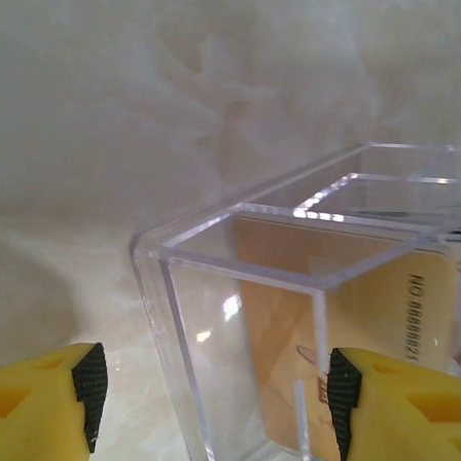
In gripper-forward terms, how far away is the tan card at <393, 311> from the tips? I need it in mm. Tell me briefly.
The gripper's remaining advance to be level with the tan card at <393, 311> is 7 mm.
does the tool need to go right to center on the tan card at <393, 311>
yes
